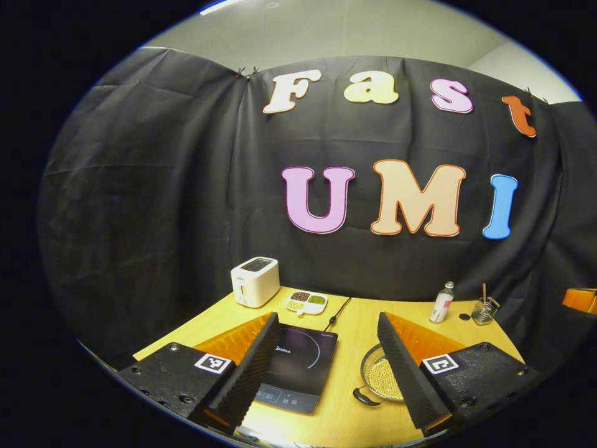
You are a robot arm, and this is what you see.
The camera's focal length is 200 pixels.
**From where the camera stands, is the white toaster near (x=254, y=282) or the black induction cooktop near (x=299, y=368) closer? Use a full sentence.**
Comparing how far the white toaster near (x=254, y=282) and the black induction cooktop near (x=299, y=368) are from the camera, the nearer is the black induction cooktop.

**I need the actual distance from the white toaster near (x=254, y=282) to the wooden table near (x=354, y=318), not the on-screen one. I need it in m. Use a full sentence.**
Measured point to point, the white toaster near (x=254, y=282) and the wooden table near (x=354, y=318) are 0.384 metres apart.

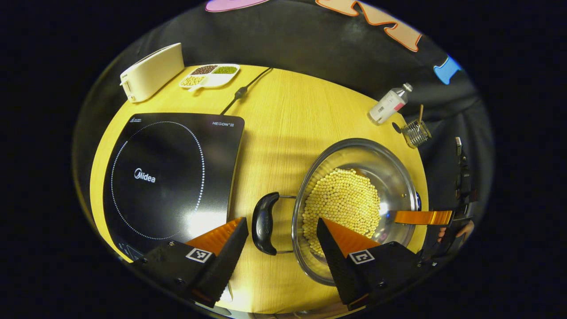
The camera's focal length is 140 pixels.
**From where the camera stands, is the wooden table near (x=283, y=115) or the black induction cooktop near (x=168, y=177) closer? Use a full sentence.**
Comparing how far the wooden table near (x=283, y=115) and the black induction cooktop near (x=168, y=177) are from the camera, the nearer is the black induction cooktop.

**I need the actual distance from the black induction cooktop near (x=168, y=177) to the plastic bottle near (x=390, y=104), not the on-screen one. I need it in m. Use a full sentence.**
Measured point to point, the black induction cooktop near (x=168, y=177) and the plastic bottle near (x=390, y=104) are 0.489 metres apart.

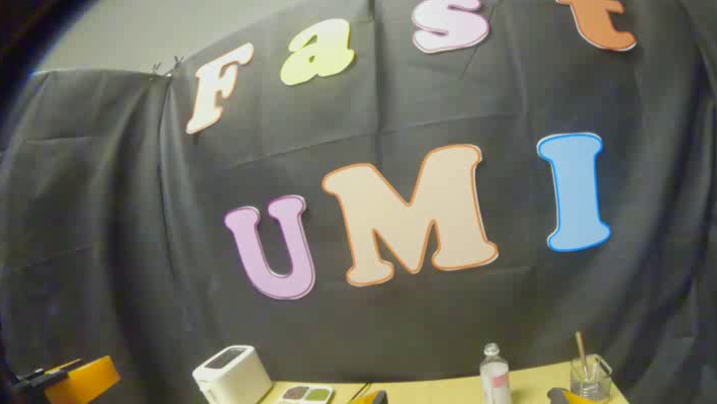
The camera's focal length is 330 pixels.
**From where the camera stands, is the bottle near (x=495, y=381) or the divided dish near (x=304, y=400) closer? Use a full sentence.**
Comparing how far the bottle near (x=495, y=381) and the divided dish near (x=304, y=400) are from the camera, the nearer is the bottle.

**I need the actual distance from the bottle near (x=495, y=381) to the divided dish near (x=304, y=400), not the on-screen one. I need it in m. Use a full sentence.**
Measured point to point, the bottle near (x=495, y=381) and the divided dish near (x=304, y=400) are 0.521 metres apart.

